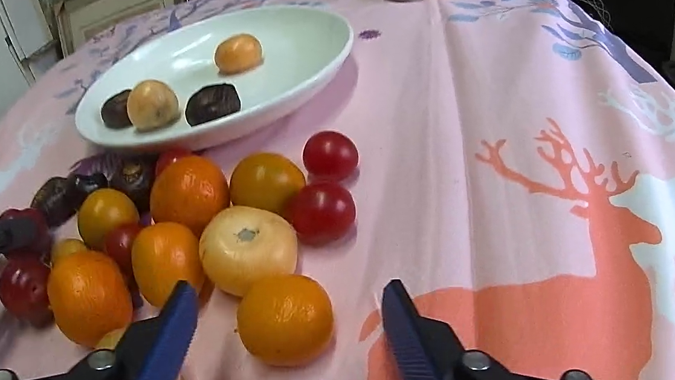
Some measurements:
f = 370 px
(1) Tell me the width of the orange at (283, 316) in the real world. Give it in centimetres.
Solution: 3.6 cm.
